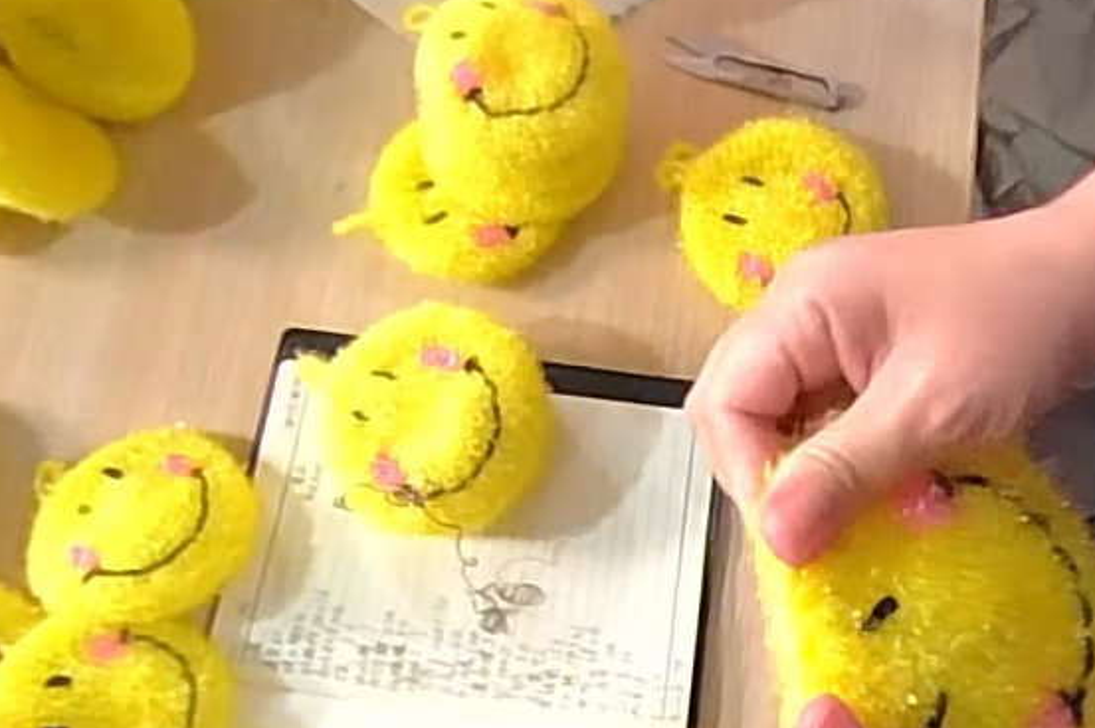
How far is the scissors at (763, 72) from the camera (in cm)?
69.7
